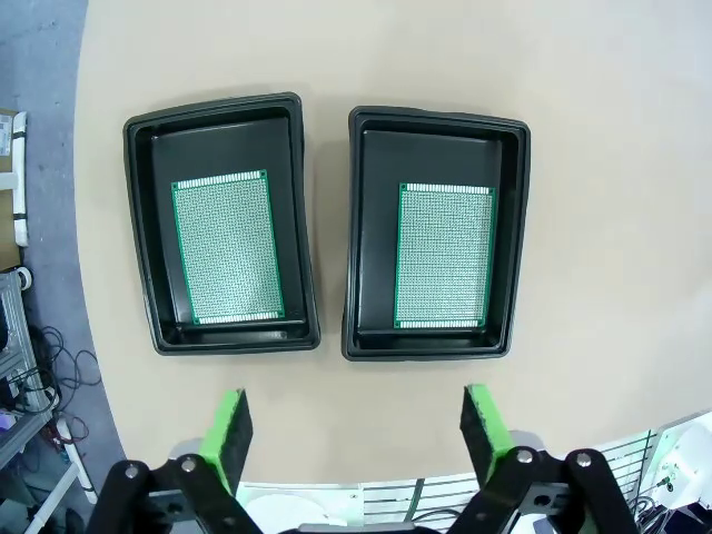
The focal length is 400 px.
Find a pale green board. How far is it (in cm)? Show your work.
Position in the image: (226, 248)
Edge pixels: (218, 176), (237, 322)
Size in pixels = √((237 - 218)² + (322 - 176)²) = 147 px
Physical size ≈ 12.0 cm
Distance = focal length × physical size / size in pixels = 400 × 12.0 / 147 = 32.7 cm
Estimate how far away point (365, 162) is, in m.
0.294
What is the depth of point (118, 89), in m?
0.272
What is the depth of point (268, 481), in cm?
36.6
